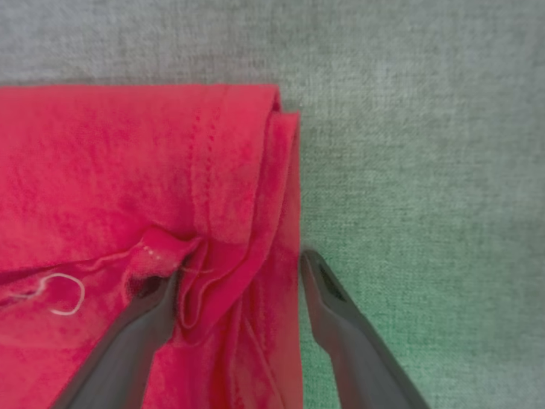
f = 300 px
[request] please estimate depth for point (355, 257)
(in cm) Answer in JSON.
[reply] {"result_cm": 9.4}
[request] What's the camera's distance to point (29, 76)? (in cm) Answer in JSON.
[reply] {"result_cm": 8.2}
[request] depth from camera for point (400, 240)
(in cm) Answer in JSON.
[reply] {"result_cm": 9.4}
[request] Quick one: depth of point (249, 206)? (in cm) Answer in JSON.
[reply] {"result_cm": 8.2}
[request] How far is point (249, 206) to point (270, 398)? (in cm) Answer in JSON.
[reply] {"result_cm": 6.4}
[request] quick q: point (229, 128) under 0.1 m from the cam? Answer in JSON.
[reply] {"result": true}
